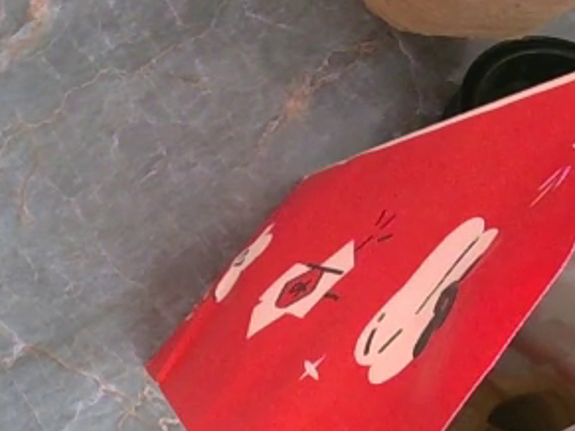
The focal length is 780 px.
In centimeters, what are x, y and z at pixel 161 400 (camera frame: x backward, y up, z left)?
(-33.2, -7.8, 5.3)

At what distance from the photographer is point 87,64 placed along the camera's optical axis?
335 millimetres

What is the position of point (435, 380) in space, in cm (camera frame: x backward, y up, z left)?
(-10.1, -2.2, -2.0)

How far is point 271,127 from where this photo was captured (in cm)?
35.4

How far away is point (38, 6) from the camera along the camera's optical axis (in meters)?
0.332

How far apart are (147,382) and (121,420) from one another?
0.018 meters

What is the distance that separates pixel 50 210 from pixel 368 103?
149 millimetres

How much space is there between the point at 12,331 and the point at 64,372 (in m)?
0.026

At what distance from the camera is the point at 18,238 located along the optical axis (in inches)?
12.70

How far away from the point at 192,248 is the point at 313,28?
11.5cm

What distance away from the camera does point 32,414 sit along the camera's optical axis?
31.9 cm

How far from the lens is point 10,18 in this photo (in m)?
0.329

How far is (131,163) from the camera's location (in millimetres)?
336

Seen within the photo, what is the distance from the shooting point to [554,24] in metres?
0.398

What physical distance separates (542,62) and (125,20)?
0.182 m

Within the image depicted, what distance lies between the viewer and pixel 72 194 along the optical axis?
1.081 feet

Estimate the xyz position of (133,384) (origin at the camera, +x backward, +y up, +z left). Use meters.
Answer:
(-0.329, -0.071, 0.063)
